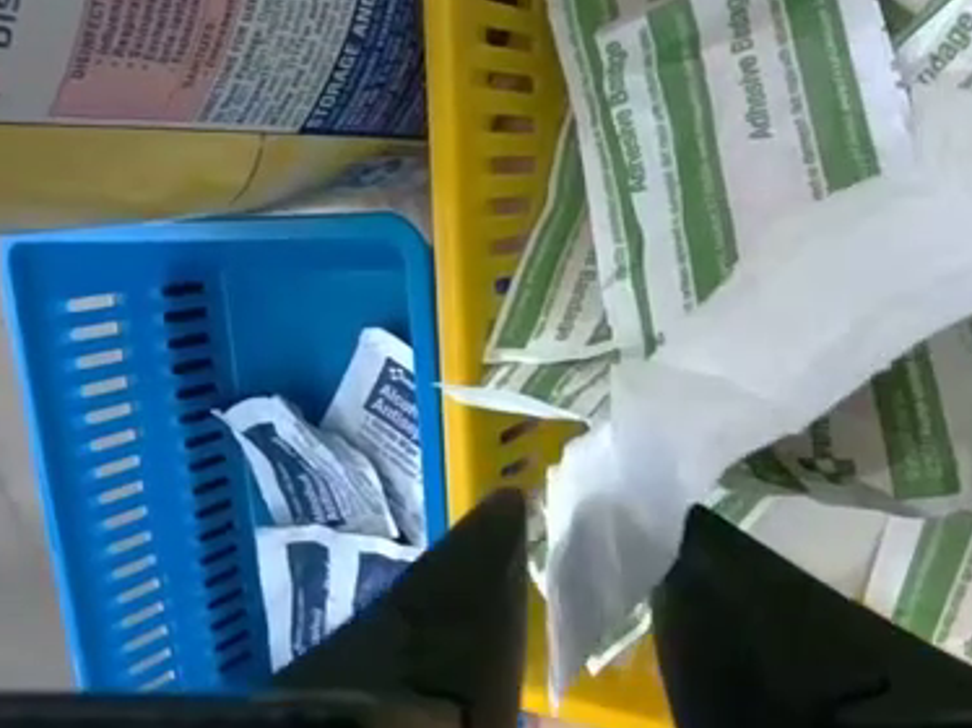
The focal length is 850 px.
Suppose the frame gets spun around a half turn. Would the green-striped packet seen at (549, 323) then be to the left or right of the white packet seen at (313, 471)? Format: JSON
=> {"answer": "left"}
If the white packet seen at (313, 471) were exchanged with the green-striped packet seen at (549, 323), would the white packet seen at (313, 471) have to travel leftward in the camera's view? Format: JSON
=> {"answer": "no"}
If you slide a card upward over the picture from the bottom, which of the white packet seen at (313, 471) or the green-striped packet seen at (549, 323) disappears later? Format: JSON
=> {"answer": "the green-striped packet"}
